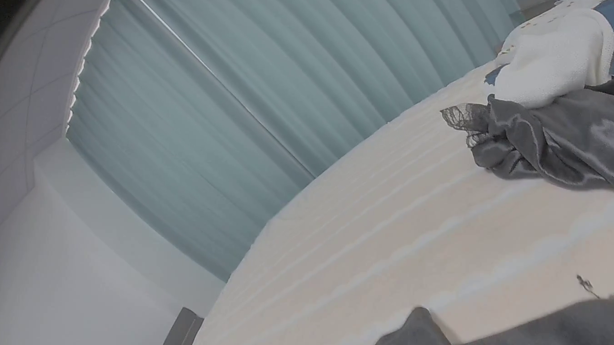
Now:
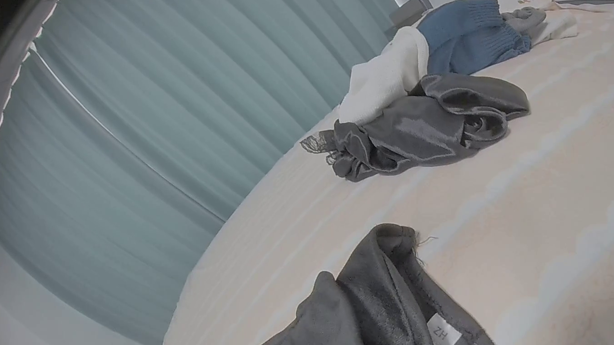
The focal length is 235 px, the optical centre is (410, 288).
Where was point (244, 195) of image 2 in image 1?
[340, 154]
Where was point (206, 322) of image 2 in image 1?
[278, 285]
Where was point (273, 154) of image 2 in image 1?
[376, 120]
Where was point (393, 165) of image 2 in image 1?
[576, 178]
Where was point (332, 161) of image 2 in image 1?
[473, 143]
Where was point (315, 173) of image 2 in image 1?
[436, 151]
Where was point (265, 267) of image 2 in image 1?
[362, 252]
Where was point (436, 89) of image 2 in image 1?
out of view
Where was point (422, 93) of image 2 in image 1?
out of view
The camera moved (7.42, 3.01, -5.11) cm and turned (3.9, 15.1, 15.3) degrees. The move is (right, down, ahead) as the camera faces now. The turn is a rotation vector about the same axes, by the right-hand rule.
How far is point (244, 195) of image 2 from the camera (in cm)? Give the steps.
Match in image 1: (340, 154)
Lens distortion: too large to triangulate
Estimated depth ≈ 126.8 cm
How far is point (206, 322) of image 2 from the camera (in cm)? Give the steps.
Match in image 1: (278, 285)
Lens distortion: too large to triangulate
Estimated depth ≈ 37.9 cm
